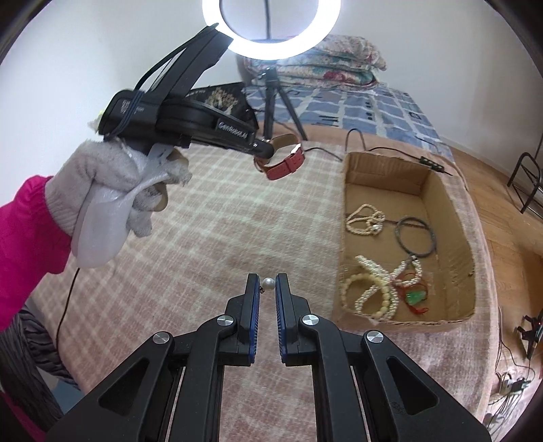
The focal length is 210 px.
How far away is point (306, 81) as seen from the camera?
903mm

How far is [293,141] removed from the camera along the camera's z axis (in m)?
0.239

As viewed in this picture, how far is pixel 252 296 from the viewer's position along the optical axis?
9.4 centimetres

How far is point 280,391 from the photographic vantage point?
0.526 ft

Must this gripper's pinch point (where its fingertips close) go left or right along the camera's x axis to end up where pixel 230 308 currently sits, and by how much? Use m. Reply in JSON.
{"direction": "left", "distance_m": 0.017}

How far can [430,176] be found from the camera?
10.53 inches

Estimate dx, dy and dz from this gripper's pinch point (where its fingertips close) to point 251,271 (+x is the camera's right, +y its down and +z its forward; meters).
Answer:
(-0.021, 0.020, 0.127)

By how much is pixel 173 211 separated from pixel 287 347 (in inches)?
13.30

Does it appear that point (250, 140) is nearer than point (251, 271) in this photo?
Yes

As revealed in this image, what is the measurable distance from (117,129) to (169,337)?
0.125 metres

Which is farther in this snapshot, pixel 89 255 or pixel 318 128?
pixel 318 128

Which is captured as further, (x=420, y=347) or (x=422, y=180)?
(x=422, y=180)

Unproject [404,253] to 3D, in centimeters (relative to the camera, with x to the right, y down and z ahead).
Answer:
(18.8, 3.8, 24.0)

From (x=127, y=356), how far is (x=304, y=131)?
0.543 metres

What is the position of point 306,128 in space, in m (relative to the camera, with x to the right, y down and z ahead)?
(0.105, -0.260, 0.508)

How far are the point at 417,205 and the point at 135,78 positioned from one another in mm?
853

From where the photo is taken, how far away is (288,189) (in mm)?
351

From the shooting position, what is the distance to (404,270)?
219 mm

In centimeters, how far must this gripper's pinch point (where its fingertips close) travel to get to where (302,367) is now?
12.2

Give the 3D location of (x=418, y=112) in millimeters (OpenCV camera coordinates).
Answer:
(744, -558, 707)

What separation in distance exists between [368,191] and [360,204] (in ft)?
0.133

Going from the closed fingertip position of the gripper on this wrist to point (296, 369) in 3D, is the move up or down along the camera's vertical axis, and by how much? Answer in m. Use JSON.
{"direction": "down", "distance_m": 0.109}

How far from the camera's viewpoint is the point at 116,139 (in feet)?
0.374

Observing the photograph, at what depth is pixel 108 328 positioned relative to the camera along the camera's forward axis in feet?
0.688

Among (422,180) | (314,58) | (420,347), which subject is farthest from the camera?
(314,58)

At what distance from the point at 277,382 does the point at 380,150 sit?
19.36 inches

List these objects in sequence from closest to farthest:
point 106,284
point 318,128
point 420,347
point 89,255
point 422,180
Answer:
point 89,255, point 420,347, point 106,284, point 422,180, point 318,128
